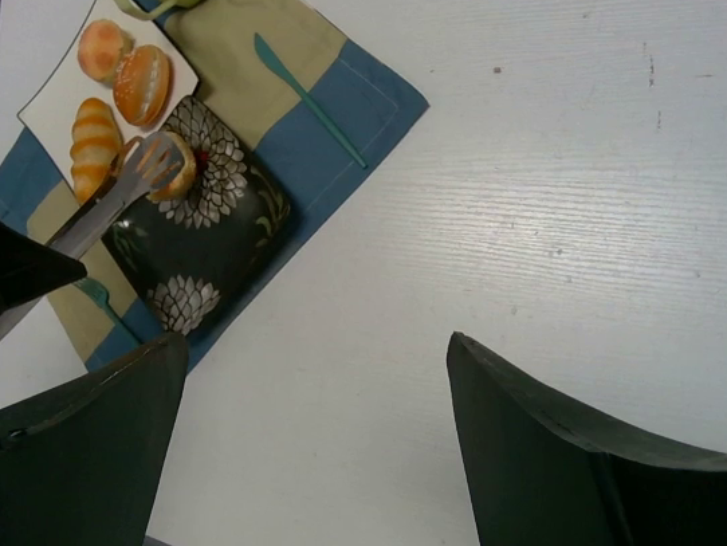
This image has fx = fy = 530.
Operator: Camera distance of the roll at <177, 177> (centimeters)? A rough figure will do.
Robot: 50 centimeters
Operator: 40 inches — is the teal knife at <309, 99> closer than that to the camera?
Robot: yes
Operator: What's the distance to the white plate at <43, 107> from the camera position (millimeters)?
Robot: 641 millimeters
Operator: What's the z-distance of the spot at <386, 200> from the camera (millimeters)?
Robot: 464 millimeters
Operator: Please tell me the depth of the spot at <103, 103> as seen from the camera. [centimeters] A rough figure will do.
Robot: 59 centimeters
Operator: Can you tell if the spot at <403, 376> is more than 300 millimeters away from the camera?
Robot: yes
